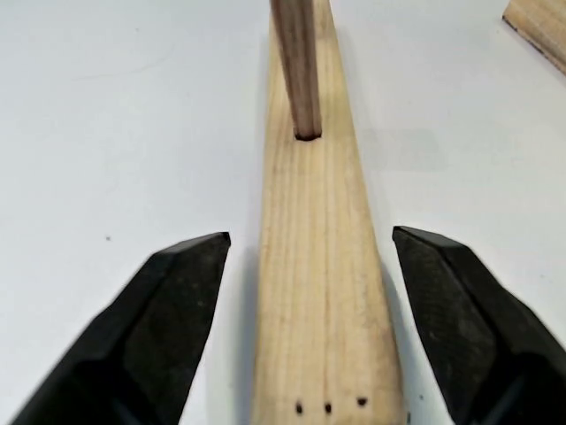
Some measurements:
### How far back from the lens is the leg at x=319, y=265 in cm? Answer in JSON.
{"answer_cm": 8.8}

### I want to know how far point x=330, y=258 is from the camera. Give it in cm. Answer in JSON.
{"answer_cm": 8.9}

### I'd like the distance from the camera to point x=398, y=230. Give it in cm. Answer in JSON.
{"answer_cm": 9.6}

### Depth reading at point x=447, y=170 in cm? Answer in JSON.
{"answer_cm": 14.0}

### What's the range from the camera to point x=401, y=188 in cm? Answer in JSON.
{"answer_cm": 13.3}

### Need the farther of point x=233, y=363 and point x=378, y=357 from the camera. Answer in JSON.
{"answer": "point x=233, y=363"}

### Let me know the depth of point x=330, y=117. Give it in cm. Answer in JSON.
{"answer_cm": 11.7}

